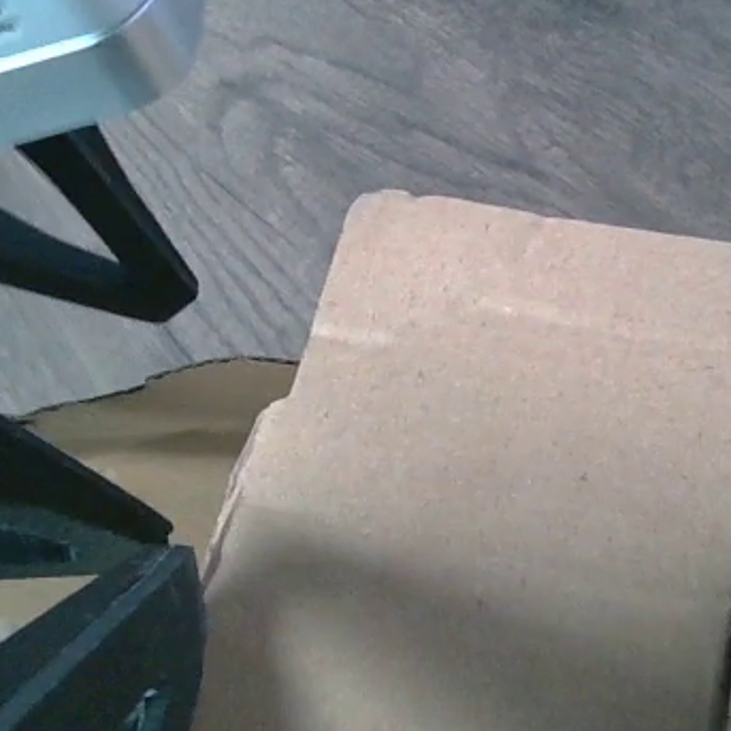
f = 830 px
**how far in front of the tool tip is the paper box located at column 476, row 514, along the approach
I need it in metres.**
0.010 metres

